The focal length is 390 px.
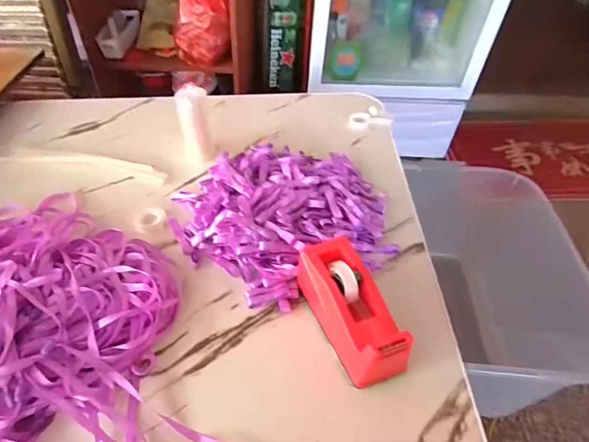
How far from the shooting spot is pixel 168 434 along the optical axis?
34.4cm

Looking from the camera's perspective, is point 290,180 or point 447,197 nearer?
point 290,180

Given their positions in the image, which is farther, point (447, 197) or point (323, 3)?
point (323, 3)

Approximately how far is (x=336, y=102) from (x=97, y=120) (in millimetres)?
481

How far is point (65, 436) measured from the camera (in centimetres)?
32.9

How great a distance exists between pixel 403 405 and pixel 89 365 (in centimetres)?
32.5

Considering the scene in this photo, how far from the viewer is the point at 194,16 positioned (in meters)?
1.481

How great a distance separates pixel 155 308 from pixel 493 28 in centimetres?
155.7

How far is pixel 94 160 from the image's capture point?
596mm

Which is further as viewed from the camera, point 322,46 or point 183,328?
point 322,46

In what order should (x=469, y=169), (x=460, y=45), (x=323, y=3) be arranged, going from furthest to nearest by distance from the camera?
(x=460, y=45) → (x=323, y=3) → (x=469, y=169)

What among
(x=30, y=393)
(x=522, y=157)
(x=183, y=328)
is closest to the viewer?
(x=30, y=393)

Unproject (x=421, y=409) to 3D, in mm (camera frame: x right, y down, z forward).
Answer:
(123, 189, 388)

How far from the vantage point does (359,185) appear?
625 mm

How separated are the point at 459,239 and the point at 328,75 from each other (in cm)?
90.0

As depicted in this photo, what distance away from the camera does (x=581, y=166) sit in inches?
83.29

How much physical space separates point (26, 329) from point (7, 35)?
5.293 feet

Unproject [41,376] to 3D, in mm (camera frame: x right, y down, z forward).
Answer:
(-252, 155, 336)

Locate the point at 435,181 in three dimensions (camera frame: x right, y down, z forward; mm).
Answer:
(343, -90, 1061)

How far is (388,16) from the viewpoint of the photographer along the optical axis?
6.069 ft

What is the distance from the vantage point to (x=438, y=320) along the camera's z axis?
0.464 meters

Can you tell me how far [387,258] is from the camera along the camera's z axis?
0.531 meters

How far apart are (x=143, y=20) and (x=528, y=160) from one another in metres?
1.911
